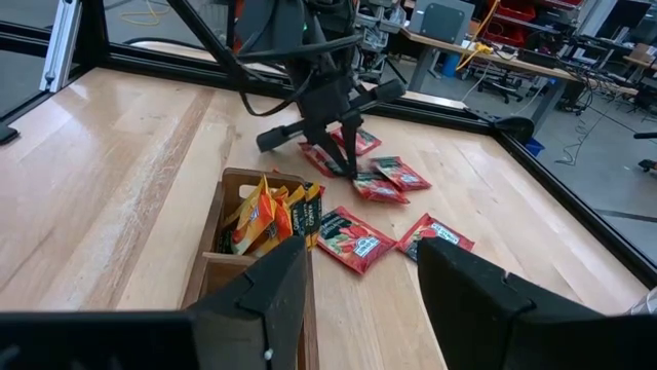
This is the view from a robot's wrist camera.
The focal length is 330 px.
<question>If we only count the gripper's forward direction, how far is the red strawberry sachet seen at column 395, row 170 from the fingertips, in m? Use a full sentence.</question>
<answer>The approach depth from the fingertips to the red strawberry sachet seen at column 395, row 170 is about 0.342 metres.</answer>
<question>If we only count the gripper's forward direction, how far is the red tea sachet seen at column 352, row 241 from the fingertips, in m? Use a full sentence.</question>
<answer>The approach depth from the fingertips to the red tea sachet seen at column 352, row 241 is about 0.190 metres.</answer>
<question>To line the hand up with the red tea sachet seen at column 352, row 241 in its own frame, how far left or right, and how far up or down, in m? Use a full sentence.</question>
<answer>To center the red tea sachet seen at column 352, row 241 on the tool axis, the gripper moves 0.011 metres right and 0.110 metres down.</answer>
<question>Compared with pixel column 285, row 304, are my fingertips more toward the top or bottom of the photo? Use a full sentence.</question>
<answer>The fingertips are nearer the top of the photo than pixel column 285, row 304.</answer>
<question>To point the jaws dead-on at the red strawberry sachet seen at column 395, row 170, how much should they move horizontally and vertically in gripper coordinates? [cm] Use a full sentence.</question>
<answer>To line the gripper up with the red strawberry sachet seen at column 395, row 170 in its own frame, it should move 7.9 centimetres right and 8.6 centimetres down.</answer>
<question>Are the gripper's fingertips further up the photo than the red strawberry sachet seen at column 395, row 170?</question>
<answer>No.</answer>
